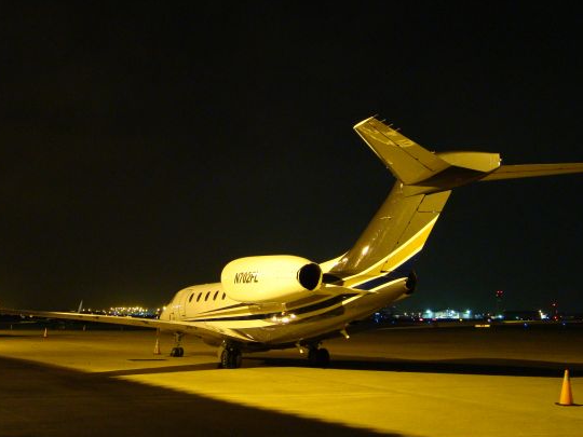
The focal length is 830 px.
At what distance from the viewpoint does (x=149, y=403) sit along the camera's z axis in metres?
14.2

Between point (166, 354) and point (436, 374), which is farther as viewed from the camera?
point (166, 354)

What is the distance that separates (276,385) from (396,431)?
6758 mm

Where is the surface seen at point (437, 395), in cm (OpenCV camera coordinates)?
(271, 328, 1534)

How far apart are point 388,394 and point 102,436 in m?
6.53

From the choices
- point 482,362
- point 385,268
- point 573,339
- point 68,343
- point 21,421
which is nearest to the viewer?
point 21,421

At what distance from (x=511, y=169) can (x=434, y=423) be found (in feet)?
22.7

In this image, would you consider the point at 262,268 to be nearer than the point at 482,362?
Yes

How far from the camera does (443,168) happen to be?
54.8 feet

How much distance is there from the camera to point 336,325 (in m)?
20.6

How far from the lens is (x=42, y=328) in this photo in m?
72.4

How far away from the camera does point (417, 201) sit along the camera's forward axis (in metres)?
19.0

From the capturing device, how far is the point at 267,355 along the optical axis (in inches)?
1179

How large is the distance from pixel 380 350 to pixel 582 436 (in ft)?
78.0

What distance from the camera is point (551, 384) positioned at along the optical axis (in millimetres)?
17720

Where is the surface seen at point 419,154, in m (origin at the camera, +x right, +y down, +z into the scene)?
(2.51, -1.25, 16.29)

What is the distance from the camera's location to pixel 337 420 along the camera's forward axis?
12.2 meters

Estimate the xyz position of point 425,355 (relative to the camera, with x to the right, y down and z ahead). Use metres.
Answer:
(4.92, 5.02, 30.35)

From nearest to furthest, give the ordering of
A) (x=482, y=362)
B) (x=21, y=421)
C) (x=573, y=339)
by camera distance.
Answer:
(x=21, y=421), (x=482, y=362), (x=573, y=339)

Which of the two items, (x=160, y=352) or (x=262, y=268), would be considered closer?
(x=262, y=268)

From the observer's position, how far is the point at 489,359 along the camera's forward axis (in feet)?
91.2

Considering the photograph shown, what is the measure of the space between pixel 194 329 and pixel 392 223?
6969 millimetres

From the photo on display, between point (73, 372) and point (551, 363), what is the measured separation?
14.7 meters
